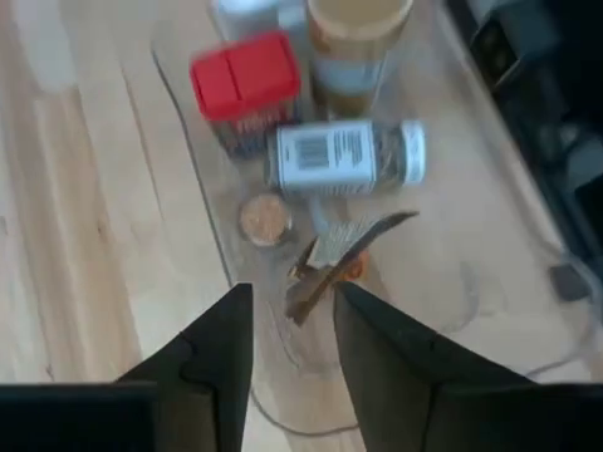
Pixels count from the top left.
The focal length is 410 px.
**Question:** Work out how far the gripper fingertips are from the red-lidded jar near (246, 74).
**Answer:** approx. 183mm

